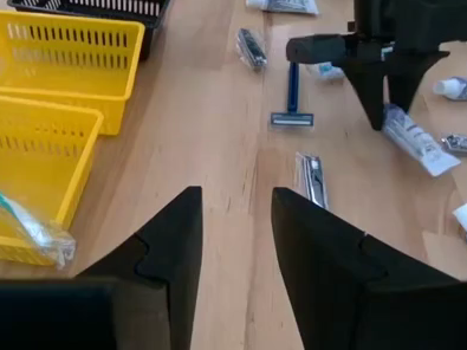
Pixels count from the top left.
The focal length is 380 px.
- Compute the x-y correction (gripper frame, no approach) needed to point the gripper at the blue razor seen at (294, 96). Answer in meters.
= right 0.084; down 0.038
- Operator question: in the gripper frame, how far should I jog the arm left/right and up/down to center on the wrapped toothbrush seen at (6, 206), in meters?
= left 0.130; down 0.061
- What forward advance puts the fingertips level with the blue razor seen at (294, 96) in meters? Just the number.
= 0.297
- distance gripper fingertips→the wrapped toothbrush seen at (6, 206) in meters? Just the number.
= 0.179
